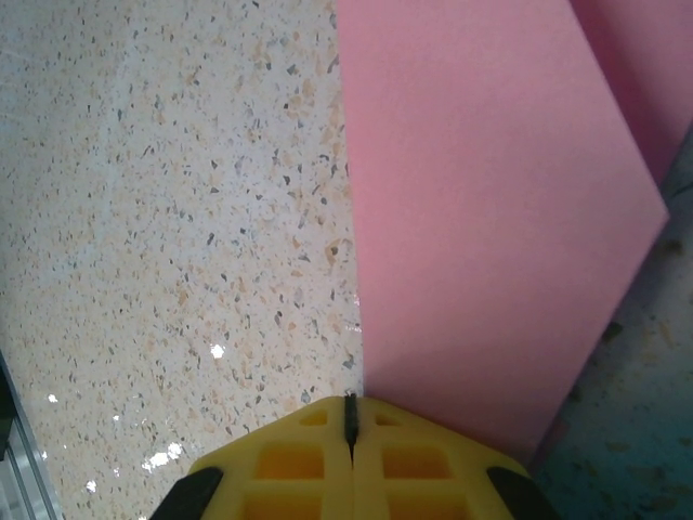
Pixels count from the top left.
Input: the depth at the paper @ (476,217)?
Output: 8 centimeters
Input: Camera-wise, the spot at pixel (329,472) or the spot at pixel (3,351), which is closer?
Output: the spot at pixel (329,472)
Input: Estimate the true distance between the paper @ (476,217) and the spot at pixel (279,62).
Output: 7 centimeters
